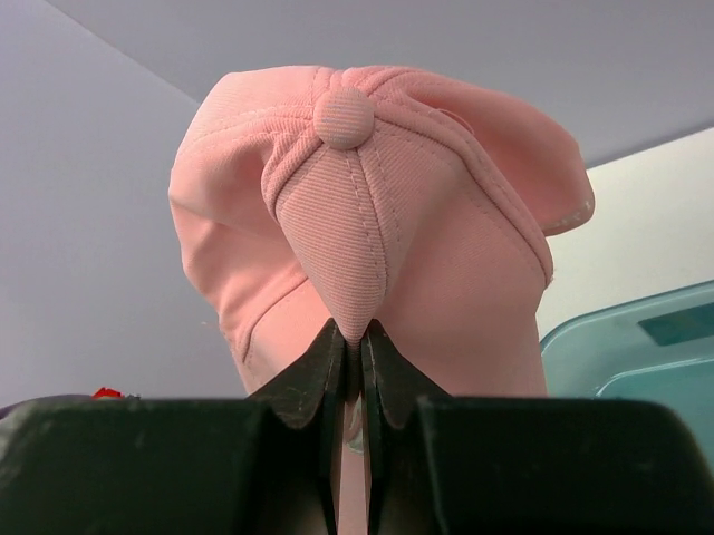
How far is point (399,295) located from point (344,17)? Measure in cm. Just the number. 54.0
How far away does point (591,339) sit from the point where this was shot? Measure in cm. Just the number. 45.7
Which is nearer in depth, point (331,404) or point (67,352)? point (331,404)
